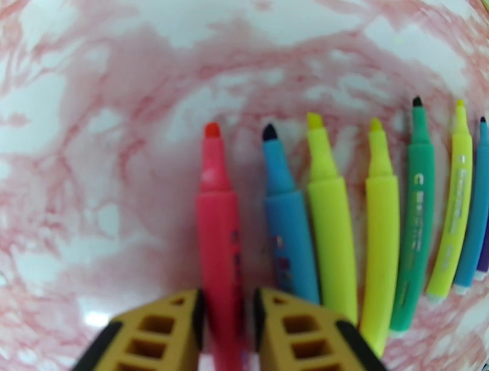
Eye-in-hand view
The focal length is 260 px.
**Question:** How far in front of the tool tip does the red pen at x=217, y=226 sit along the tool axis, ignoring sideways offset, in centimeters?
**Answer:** ~1.1 centimeters

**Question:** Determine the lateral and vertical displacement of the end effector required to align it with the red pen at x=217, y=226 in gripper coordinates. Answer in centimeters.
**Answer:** 0.7 centimeters left, 3.0 centimeters up

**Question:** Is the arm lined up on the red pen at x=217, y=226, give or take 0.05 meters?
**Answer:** yes

